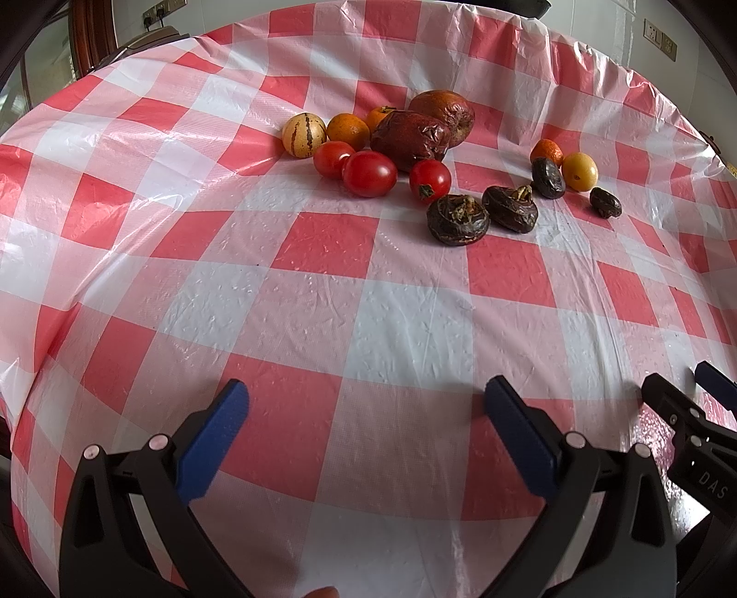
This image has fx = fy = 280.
1. please estimate depth for the surface at (205, 269)
[millimetres] No need to be exact.
157 millimetres
2. What is the distance between the surface at (293, 489) and the surface at (524, 432), measured point to point? [millimetres] No need to be exact.
86 millimetres
3. Of the surface at (293, 489) and the surface at (330, 168), which lies nearer to the camera?
the surface at (293, 489)
4. Depth check: which is nearer the camera, the surface at (524, 432) or the surface at (202, 388)?
the surface at (524, 432)
5. Say the depth of the surface at (475, 76). [millimetres] No need to be exact.
212 millimetres
6. What is the direct line distance between the surface at (330, 168) and the surface at (202, 388)? [millimetres] No need to be exact.
171 millimetres
